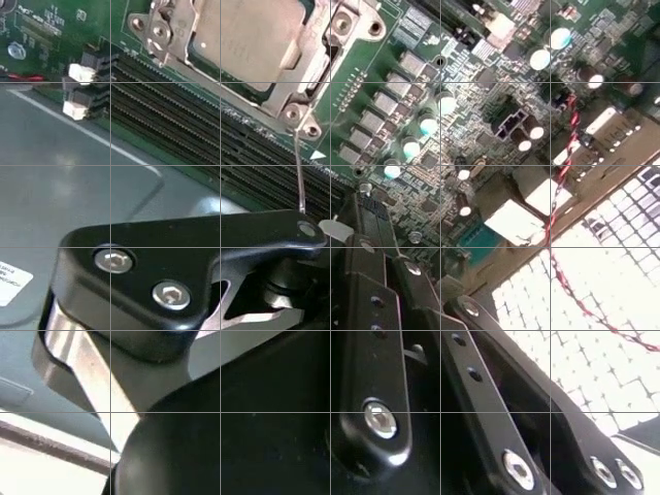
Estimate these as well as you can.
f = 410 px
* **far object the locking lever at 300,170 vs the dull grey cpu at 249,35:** The locking lever.
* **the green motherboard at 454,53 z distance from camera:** 0.178 metres.
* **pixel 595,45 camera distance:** 0.170 metres.
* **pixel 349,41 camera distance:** 0.177 metres.
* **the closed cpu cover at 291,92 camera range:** 0.189 metres.
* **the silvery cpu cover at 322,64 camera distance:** 0.182 metres.
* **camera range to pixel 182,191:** 0.226 metres.
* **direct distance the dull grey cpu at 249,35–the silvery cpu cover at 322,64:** 0.034 metres.
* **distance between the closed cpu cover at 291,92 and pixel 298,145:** 0.031 metres.
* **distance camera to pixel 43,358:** 0.081 metres.
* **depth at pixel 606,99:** 0.176 metres.
